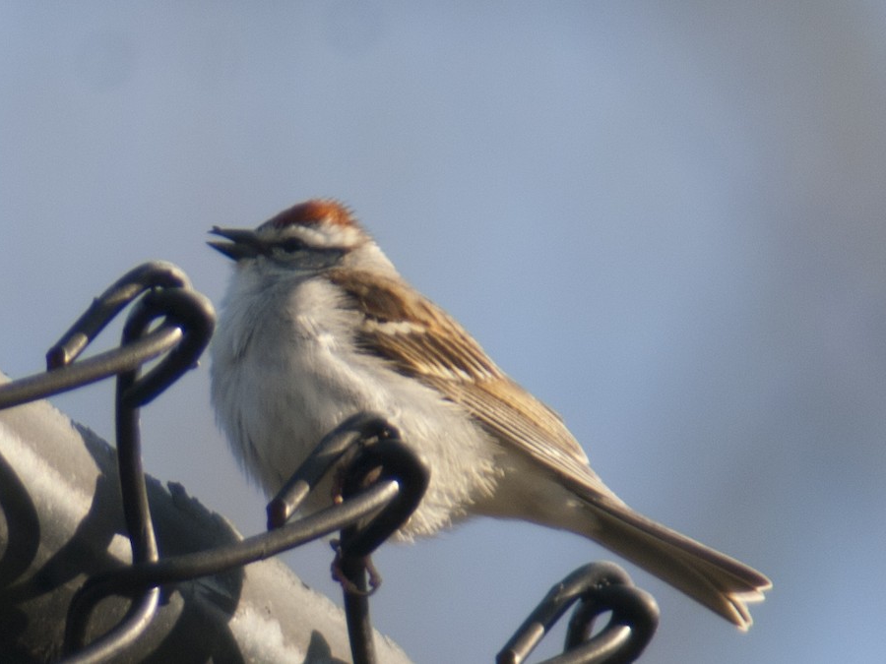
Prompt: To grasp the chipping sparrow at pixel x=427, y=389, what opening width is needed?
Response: I'd put it at 4.3cm.

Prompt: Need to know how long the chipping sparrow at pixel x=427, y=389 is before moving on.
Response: About 12.7cm, I think.

